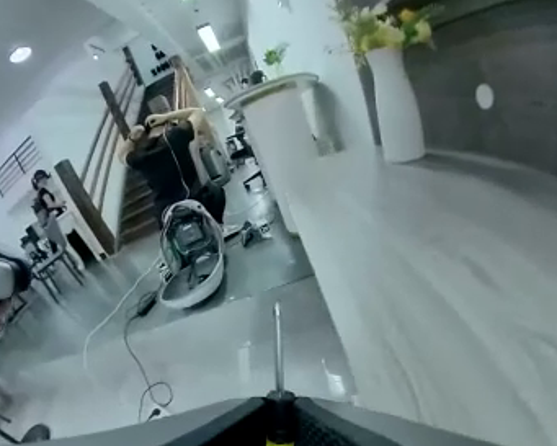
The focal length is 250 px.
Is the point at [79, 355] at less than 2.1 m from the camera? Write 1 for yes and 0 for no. 1
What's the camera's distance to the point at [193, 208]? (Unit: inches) The camera is 55.4 in from the point at [193, 208].
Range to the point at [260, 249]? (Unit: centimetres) Roughly 136.9 cm.
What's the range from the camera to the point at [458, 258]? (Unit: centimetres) It's 19.8 cm away.
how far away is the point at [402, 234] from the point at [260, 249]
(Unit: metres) I get 1.139 m.
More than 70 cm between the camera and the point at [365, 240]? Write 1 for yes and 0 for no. 0
